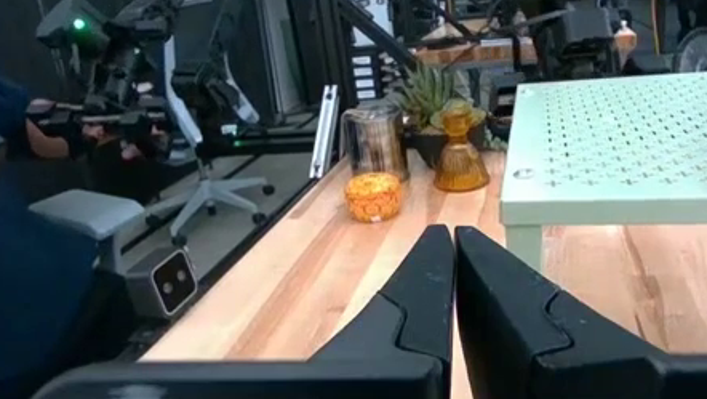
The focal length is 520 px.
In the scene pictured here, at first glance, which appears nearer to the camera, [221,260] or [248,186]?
[221,260]

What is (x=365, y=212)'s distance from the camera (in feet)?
1.86

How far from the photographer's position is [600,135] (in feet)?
0.90

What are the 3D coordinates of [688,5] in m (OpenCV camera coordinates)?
(2.068, -1.193, 2.920)

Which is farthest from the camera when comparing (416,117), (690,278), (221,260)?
(416,117)

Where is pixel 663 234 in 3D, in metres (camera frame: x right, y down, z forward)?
(0.282, 0.033, 0.446)

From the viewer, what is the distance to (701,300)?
35.9 cm

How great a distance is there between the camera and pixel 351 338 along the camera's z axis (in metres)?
0.07

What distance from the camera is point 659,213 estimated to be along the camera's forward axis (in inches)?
7.78

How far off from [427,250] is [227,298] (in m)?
0.41

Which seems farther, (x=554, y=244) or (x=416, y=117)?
(x=416, y=117)

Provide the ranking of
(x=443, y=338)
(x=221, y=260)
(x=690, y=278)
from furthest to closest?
(x=221, y=260), (x=690, y=278), (x=443, y=338)

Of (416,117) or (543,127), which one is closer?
(543,127)

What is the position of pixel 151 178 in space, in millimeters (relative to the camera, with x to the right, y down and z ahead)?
(-1015, -110, 2767)

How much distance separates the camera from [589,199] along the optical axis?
20.6cm

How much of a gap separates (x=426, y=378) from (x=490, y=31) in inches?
70.40

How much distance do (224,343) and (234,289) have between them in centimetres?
8.0

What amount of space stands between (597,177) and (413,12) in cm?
212.2

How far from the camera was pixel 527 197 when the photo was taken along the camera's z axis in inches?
8.53

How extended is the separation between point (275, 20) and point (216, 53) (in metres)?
2.83

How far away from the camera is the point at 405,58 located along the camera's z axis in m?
0.74

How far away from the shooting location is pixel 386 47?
0.74m

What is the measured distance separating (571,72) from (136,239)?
2.33 m
